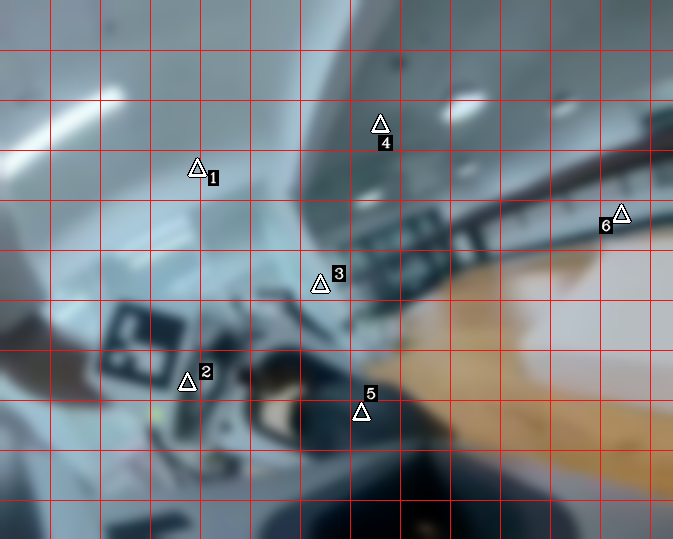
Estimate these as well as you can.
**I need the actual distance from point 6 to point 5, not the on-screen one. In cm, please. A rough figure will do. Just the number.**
601

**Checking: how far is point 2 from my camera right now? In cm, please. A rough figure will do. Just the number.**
17

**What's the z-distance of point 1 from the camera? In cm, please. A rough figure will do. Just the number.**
269

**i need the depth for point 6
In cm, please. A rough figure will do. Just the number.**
307

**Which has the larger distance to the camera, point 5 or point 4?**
point 4

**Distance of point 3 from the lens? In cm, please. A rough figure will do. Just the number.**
290

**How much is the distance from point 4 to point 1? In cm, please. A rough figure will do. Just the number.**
302

